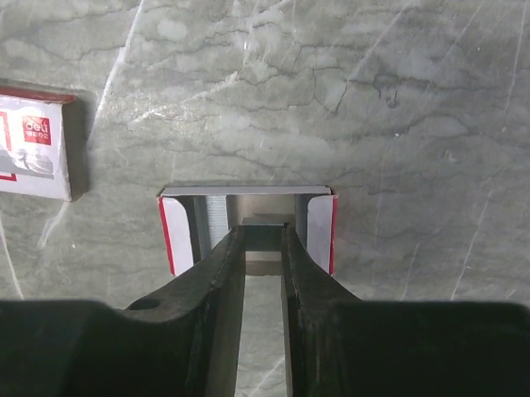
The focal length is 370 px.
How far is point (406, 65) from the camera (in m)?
0.129
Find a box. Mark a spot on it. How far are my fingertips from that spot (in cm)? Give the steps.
Where the fingertips would meet: pixel (263, 234), depth ≈ 14.9 cm
Box: pixel (17, 147), depth ≈ 13.5 cm
Forward = object depth - fingertip depth = 13.5 - 14.9 = -1.4 cm
Right of the fingertips ≈ -9.0 cm
Down from the fingertips ≈ -3.4 cm
Total distance = √(forward² + right² + down²) = √((-1.4)² + (-9.0)² + (-3.4)²) = 9.7 cm
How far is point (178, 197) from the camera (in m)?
0.144
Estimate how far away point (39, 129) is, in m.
0.132
